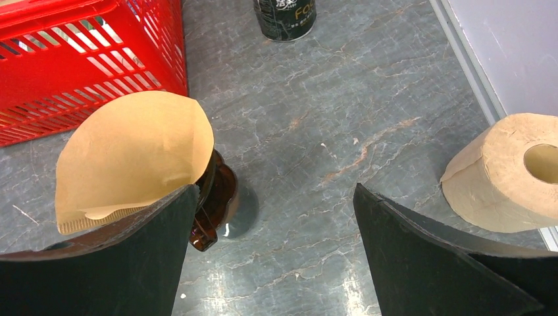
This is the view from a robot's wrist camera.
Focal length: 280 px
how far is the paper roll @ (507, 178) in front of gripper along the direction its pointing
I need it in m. 0.074 metres
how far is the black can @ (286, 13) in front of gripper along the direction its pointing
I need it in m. 0.364 metres
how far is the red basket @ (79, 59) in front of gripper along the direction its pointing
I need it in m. 0.221 metres
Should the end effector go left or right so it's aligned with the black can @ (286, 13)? Right
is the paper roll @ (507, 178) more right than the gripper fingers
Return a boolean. True
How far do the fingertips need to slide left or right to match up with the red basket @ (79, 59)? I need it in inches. 9.1 inches to the left
